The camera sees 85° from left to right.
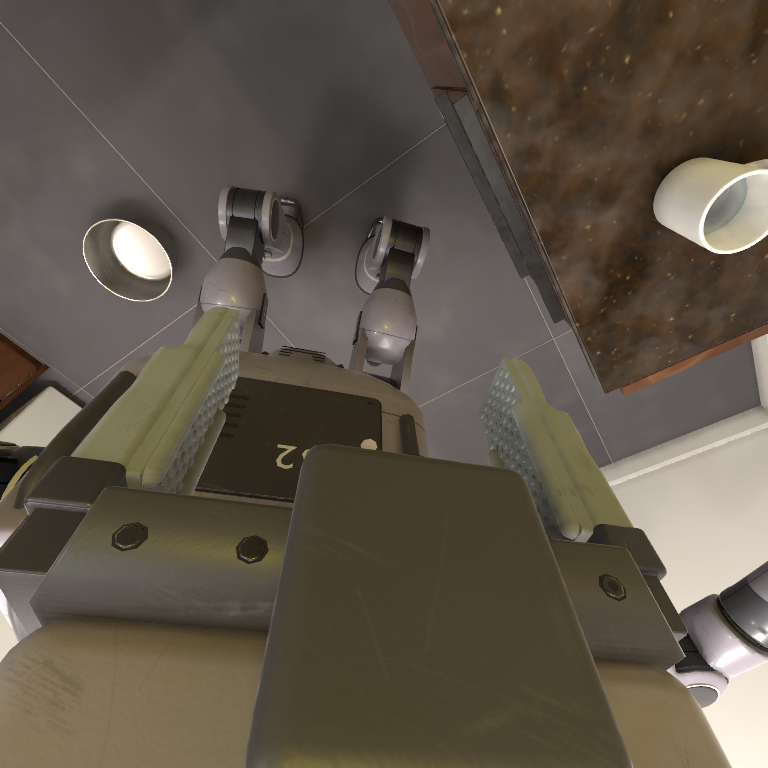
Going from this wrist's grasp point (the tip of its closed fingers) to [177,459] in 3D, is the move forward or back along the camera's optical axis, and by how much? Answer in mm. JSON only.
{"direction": "back", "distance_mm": 55}

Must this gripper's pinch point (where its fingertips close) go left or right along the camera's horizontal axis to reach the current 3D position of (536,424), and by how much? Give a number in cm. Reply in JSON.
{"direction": "right", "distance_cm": 5.1}

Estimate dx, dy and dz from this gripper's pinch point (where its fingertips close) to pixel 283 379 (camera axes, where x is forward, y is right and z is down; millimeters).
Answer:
(295, -103, 2)

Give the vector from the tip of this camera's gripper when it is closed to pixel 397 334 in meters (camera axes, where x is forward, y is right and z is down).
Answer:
(0.641, 0.031, -0.087)

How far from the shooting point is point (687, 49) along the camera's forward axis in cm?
41.4

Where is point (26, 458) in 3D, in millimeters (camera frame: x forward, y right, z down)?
(370, -314, 66)

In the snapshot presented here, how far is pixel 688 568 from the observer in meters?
1.484

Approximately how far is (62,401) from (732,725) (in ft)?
7.808

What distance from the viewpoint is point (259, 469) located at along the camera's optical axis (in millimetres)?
346

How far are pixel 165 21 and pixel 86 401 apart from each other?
131.5 cm

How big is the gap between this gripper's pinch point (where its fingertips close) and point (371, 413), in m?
0.280

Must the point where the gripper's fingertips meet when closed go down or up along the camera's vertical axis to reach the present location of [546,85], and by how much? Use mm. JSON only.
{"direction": "up", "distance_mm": 298}

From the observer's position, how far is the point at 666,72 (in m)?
0.425

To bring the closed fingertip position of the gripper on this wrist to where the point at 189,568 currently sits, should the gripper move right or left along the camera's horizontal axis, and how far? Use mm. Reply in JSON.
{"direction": "left", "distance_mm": 23}

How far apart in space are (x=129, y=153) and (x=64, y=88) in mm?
186

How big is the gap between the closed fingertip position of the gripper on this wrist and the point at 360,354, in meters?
0.633

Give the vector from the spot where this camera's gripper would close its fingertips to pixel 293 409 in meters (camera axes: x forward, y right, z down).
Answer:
(0.256, -0.084, 0.032)

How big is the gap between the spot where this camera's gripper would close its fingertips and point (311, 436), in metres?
0.245

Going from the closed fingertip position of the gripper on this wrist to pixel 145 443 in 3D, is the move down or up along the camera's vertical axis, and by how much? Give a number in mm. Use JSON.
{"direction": "down", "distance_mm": 20}

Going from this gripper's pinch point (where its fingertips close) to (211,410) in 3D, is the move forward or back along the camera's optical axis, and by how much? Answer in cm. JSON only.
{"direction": "back", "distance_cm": 3.3}
